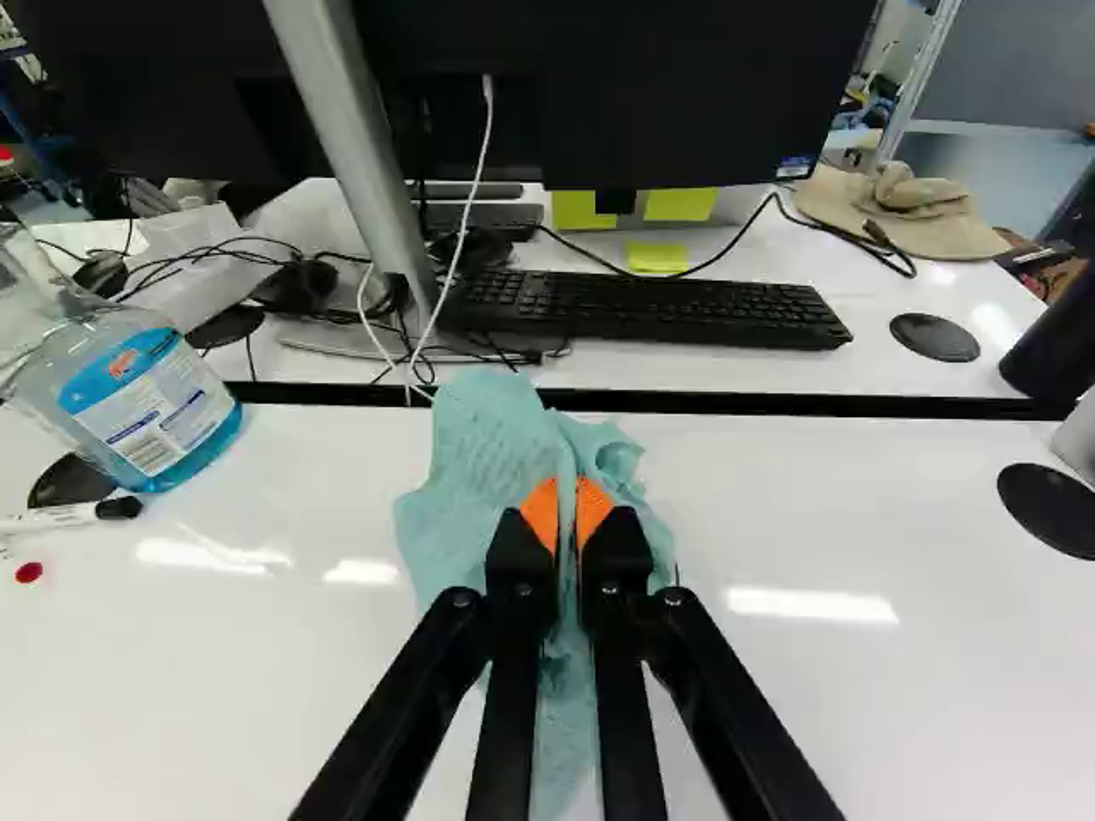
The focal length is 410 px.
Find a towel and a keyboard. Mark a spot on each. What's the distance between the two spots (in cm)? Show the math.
Towel: pixel (476, 471), depth ≈ 19.0 cm
Keyboard: pixel (640, 310), depth ≈ 44.7 cm
Offset across the image ≈ 19.3 cm
Depth offset = 44.7 - 19.0 = 25.7 cm
Total distance = √(offset across the image² + depth offset²) = √(19.3² + 25.7²) = 32.1 cm
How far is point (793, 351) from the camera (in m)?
0.442
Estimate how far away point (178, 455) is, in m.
0.333
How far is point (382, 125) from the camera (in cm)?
31.5
